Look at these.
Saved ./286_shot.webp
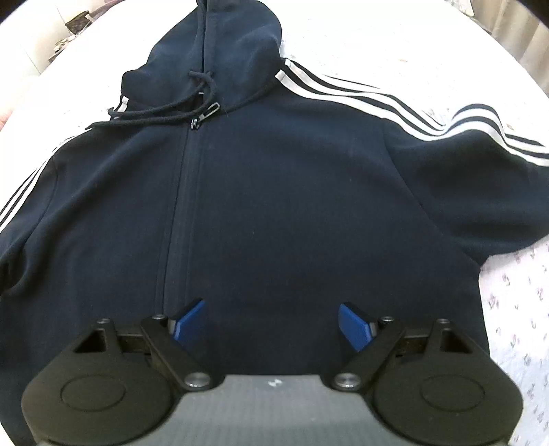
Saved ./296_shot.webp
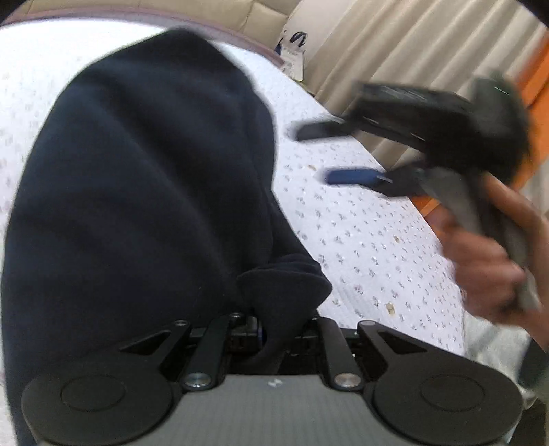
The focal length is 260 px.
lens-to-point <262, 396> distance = 55mm
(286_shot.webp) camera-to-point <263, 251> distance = 180mm
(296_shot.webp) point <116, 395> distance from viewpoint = 47mm
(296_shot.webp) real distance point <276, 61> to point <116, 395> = 1746mm
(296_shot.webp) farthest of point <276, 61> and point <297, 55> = point <297, 55>
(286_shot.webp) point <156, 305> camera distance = 170mm
